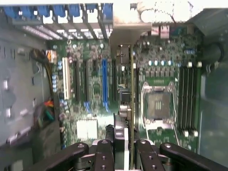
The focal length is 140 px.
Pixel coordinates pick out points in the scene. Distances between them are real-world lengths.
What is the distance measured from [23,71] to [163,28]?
0.840 feet

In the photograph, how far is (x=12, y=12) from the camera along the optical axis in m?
0.17

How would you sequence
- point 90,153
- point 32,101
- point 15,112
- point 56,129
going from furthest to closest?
1. point 56,129
2. point 32,101
3. point 15,112
4. point 90,153

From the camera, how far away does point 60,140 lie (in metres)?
0.30

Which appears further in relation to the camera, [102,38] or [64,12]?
[102,38]

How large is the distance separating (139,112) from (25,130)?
21.5cm

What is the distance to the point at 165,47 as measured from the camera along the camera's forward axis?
0.29 meters

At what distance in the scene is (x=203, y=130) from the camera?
0.29m

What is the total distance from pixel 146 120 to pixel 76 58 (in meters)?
0.20

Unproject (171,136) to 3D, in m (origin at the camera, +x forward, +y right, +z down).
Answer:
(0.314, 0.130, 0.112)

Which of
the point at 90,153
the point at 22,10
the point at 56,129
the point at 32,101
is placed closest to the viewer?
the point at 90,153

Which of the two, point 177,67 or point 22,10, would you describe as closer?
point 22,10

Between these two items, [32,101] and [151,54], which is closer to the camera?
[32,101]

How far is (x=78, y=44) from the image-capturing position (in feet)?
0.97

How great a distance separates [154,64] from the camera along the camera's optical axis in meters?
0.30

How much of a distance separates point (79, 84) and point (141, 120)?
0.513ft

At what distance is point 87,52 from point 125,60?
192 millimetres

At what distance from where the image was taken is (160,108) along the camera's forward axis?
0.31 metres

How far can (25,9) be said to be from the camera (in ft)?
0.56

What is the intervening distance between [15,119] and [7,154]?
0.05 m

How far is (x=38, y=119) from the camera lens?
243 mm

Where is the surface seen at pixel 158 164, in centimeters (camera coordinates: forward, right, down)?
(7.6, 2.5, 4.2)

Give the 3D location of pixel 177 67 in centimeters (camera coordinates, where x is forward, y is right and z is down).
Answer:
(29.7, 13.6, -4.1)
